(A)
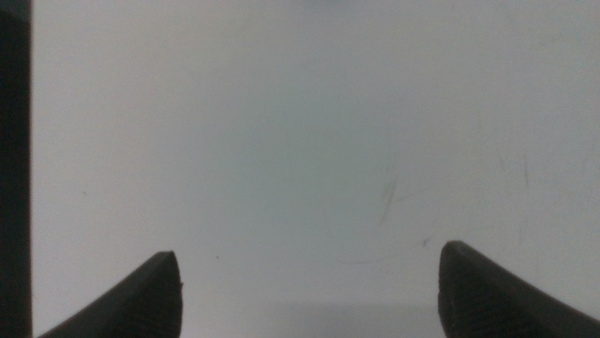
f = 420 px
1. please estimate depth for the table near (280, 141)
30.7 cm
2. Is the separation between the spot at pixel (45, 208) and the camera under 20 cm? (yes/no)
no
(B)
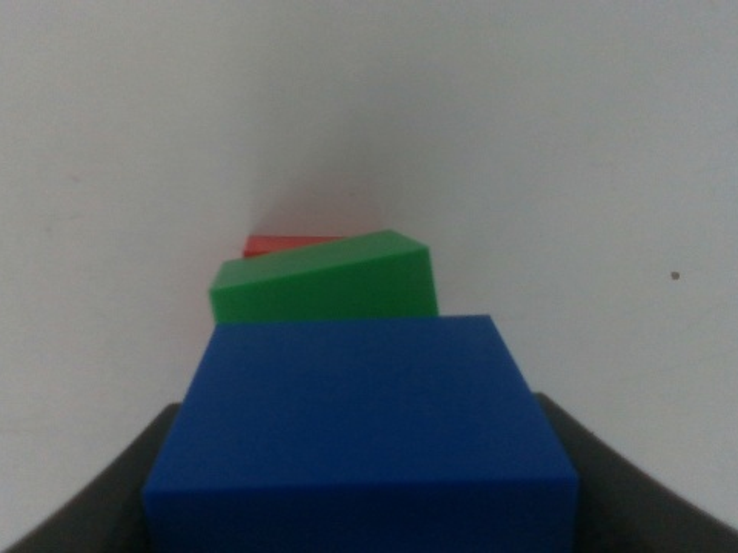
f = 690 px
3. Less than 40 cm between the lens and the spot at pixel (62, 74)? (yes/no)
yes
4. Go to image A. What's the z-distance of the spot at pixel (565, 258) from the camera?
29.9 cm
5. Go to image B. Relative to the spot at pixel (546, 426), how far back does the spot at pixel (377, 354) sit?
2.6 cm
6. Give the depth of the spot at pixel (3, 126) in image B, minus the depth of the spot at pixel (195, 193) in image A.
-7.7 cm
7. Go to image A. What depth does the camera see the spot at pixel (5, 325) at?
31.4 cm
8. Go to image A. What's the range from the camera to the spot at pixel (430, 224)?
30.3 cm
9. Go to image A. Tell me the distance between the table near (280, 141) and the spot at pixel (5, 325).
24.6 cm
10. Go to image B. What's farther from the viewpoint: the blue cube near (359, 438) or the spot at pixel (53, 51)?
the spot at pixel (53, 51)
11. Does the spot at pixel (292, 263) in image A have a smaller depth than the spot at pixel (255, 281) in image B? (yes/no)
no
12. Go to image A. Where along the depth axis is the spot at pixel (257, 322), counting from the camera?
31.0 cm
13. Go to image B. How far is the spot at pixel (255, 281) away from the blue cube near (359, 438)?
6.1 cm
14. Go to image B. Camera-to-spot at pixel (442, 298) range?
25.7 cm
